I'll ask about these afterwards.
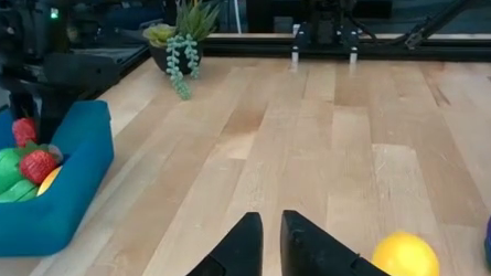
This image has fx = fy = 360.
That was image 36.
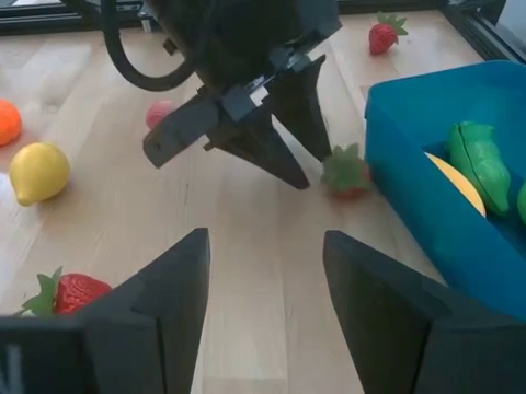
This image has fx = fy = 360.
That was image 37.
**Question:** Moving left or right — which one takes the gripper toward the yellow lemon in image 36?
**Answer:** right

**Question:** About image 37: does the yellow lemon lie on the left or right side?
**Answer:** left

